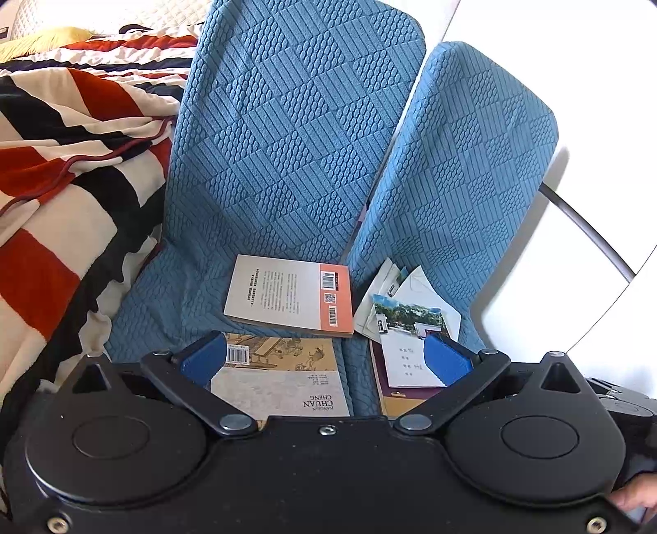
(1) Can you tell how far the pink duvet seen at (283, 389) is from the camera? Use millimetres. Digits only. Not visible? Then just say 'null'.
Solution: null
(2) Please verify whether the lens is less than 220 mm from the thin dark metal rail seen at (587, 229). (Y/N)
Not visible? Then just say 'null'.
Solution: N
(3) depth of the point at (383, 137)
Use millimetres. Digits only.
Solution: 468
